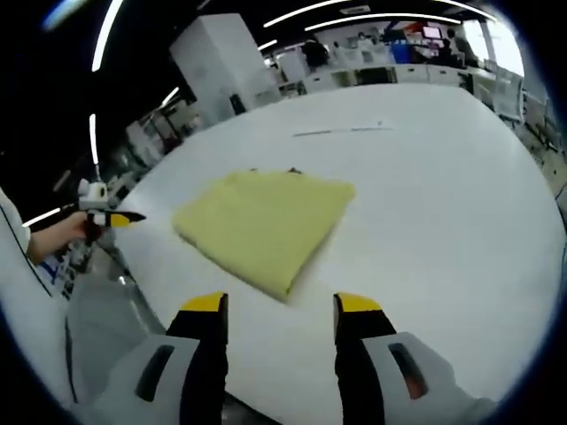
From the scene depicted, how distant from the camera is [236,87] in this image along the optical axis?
235.0 centimetres

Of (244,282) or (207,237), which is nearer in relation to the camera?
(244,282)

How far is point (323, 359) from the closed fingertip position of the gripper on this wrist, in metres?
0.093

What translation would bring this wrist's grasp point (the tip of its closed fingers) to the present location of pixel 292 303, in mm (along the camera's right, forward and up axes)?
(3, 69, -47)

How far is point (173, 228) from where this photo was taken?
438 mm

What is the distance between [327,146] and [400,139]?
0.564 ft

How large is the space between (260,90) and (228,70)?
63.0 centimetres

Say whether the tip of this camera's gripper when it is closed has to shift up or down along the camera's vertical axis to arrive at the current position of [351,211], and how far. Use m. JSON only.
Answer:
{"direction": "up", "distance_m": 0.058}

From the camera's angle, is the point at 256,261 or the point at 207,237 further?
the point at 207,237

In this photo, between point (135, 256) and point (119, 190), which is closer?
point (135, 256)

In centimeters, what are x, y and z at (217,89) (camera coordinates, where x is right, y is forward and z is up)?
(-103.3, 249.2, 203.1)

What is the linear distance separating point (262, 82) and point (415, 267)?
297.2 cm

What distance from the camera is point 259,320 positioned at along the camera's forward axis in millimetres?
195

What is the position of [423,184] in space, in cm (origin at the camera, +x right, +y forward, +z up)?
(22.1, 22.6, 4.4)

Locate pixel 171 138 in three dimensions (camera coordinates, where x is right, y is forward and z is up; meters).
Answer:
(-3.839, 5.470, 2.635)

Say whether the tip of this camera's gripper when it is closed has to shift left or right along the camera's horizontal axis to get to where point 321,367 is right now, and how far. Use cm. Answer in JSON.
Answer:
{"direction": "right", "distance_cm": 2.8}

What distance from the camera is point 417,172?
247 millimetres

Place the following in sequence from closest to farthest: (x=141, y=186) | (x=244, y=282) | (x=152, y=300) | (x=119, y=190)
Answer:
(x=244, y=282) → (x=152, y=300) → (x=141, y=186) → (x=119, y=190)

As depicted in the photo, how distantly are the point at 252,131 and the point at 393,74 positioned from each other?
2185 mm

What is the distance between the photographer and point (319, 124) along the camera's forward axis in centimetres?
53.1

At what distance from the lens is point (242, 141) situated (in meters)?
0.712

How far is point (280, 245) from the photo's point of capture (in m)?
0.248

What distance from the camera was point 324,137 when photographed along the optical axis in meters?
0.449

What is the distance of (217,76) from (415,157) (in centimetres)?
316.3

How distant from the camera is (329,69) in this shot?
187.5cm

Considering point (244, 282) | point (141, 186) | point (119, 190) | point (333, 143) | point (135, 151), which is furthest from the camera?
point (135, 151)

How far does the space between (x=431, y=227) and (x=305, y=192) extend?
0.204 metres
